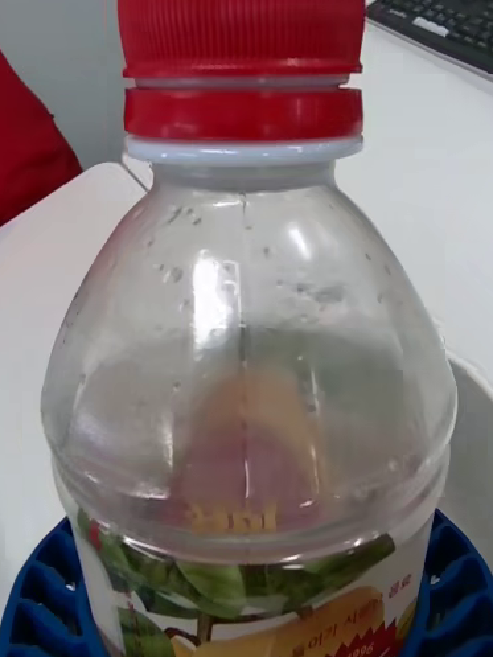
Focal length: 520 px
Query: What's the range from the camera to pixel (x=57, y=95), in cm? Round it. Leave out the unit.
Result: 130
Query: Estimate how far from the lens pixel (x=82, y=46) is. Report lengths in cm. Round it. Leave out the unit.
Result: 126
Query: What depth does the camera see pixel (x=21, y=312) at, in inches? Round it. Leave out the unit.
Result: 25
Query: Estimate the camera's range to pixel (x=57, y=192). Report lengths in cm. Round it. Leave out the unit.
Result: 73
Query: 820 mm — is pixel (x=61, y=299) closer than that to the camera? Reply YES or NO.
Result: YES
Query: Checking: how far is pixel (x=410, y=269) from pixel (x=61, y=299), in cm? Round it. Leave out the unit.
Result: 41
